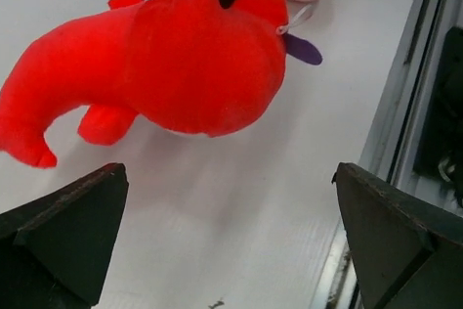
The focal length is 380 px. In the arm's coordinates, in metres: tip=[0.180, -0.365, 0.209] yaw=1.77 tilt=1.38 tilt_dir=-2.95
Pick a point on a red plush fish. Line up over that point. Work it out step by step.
Red plush fish: at (189, 58)
Spot straight below the gripper: (228, 255)
Offset right in the picture: about -0.023 m
Offset up in the picture: about 0.070 m
Picture right, in the arm's axes = (cos(yaw), sin(yaw)) = (cos(1.77), sin(1.77)) = (-0.198, 0.980)
Picture up, in the arm's axes = (-sin(yaw), cos(yaw)) = (-0.980, -0.198)
Move = offset right * picture right + offset up * picture up = -0.023 * (-0.198, 0.980) + 0.070 * (-0.980, -0.198) = (-0.064, -0.036) m
Goal = tip + move = (0.180, -0.365) + (-0.064, -0.036) = (0.116, -0.401) m
Distance to move = sqrt((-0.064)^2 + (-0.036)^2) = 0.073 m
Lined up before moving (within 0.02 m)? 0.073 >= 0.02, so no
